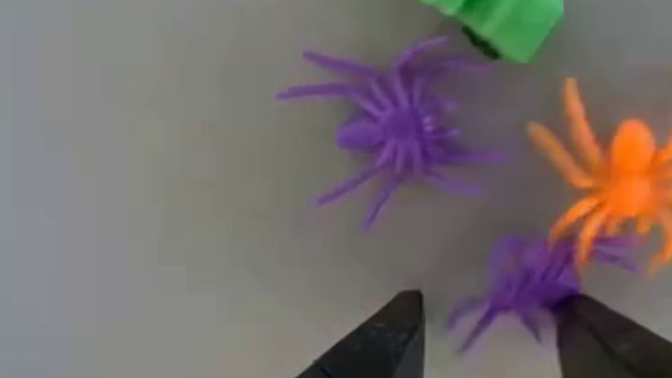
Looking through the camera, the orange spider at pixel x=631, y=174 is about 86 millimeters away.
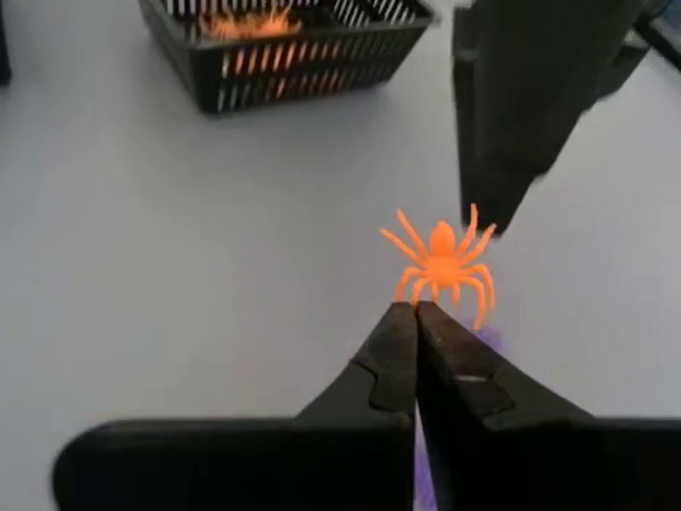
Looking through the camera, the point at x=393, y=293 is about 220 millimeters away.
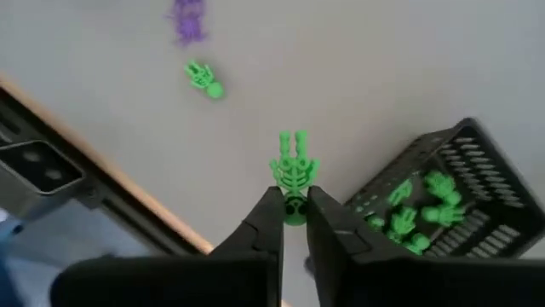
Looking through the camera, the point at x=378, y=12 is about 227 millimeters away.
